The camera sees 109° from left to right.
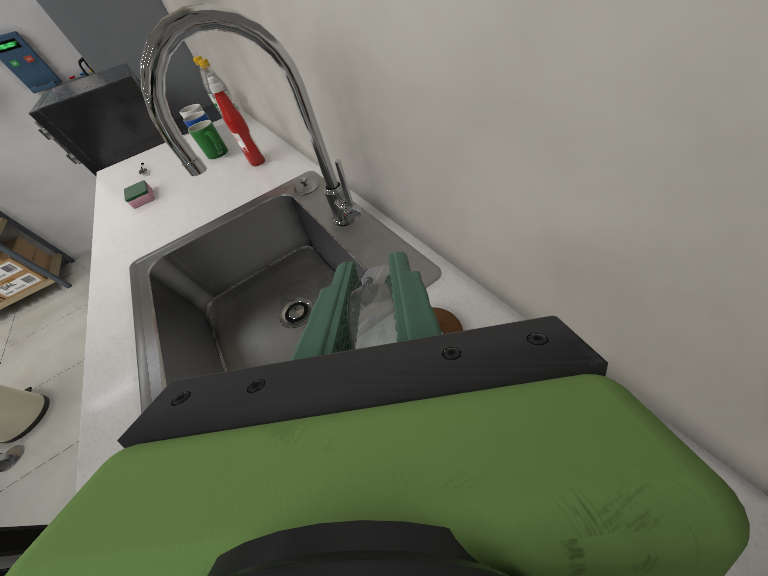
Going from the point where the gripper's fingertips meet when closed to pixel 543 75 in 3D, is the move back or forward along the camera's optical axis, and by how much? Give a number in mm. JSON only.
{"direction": "forward", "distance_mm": 24}

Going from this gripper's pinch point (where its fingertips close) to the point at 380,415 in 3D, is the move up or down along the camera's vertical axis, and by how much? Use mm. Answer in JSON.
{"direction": "down", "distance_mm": 35}

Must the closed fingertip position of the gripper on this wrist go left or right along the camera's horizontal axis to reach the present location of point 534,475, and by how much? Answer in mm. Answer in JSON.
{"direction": "right", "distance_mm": 28}

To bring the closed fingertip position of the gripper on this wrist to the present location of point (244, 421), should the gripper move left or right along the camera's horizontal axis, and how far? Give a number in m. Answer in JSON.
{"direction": "left", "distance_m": 0.025}

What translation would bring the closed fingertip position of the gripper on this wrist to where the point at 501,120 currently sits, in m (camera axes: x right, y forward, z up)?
(0.116, 0.073, 0.147)

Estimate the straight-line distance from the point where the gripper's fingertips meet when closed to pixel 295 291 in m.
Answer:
0.61

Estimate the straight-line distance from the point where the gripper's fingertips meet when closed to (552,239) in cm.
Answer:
21.1

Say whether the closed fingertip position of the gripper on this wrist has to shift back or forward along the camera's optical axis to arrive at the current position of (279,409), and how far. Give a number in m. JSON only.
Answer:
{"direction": "back", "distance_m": 0.123}

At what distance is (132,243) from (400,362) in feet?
3.06

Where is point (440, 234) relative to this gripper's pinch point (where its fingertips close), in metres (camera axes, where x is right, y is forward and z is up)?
(0.100, 0.275, 0.079)

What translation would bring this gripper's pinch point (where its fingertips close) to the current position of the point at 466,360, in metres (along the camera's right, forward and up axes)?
(0.025, -0.121, -0.027)

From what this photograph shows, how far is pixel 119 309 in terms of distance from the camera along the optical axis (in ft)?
1.87

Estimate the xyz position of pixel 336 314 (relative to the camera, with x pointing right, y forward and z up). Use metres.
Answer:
(-0.021, 0.120, -0.012)

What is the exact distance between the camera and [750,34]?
13.1 cm

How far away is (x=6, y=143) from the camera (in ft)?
6.21

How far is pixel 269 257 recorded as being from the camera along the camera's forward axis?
814mm

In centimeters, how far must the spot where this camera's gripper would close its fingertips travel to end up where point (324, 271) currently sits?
60.8

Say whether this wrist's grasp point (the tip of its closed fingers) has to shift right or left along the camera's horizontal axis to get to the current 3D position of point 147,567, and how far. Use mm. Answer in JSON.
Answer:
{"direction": "left", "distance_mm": 28}

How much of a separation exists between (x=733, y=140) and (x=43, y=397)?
8.692 ft

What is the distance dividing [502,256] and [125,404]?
0.60 metres
